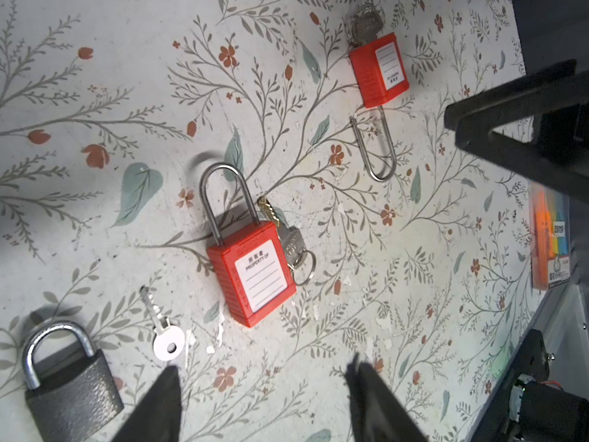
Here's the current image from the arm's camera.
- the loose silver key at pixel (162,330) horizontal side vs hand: left
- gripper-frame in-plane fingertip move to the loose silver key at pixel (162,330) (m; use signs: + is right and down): (-0.054, 0.055)
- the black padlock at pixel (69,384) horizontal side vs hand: left
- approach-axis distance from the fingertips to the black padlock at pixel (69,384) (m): 0.034
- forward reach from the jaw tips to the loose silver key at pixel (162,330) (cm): 7.0
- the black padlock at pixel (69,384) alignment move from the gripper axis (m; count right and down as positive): (-0.084, 0.047)
